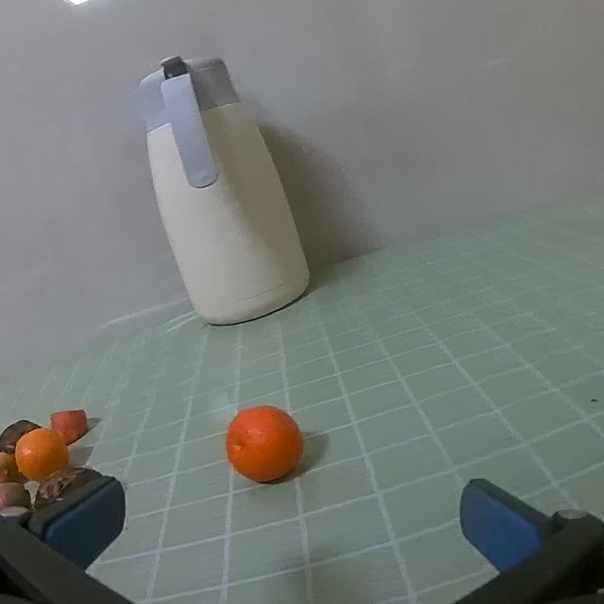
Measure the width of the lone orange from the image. ~4.0 cm
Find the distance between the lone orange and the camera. ~24.9 cm
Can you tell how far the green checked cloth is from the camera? ~26.7 cm
